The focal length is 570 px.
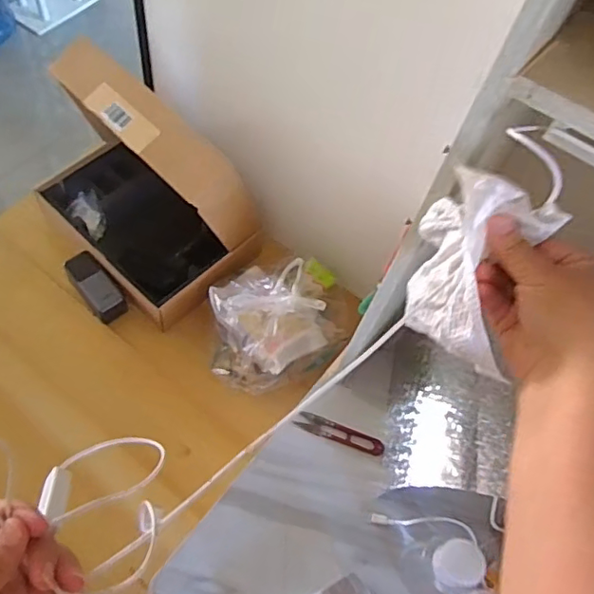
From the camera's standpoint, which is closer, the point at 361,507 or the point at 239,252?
the point at 361,507

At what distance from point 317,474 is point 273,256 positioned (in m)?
0.46

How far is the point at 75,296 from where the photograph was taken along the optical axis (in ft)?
3.09

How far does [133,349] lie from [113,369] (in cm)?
4.8

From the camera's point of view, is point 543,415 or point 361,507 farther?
point 361,507

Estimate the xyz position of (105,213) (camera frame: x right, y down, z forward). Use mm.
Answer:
(-356, -154, 1015)

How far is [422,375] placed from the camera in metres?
0.70

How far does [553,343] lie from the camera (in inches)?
14.21

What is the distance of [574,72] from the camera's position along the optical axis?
0.37 metres

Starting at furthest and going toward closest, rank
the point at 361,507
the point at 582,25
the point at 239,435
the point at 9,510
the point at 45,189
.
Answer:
1. the point at 45,189
2. the point at 239,435
3. the point at 361,507
4. the point at 582,25
5. the point at 9,510

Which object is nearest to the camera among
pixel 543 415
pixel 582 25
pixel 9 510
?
pixel 9 510

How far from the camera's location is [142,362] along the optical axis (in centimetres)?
93.8

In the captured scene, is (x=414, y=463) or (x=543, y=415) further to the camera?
(x=414, y=463)

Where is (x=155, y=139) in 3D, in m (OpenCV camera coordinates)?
(-0.203, -0.224, 0.785)

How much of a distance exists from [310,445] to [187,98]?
1.982 ft

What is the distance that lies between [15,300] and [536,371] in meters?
0.86

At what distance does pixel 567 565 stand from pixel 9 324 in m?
0.89

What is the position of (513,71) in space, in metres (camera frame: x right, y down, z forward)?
(0.127, -0.135, 0.357)

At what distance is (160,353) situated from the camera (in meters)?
0.94

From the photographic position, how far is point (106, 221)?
1.02 meters

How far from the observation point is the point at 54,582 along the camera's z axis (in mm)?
297

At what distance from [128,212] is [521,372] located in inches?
31.50

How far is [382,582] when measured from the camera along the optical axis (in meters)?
0.65
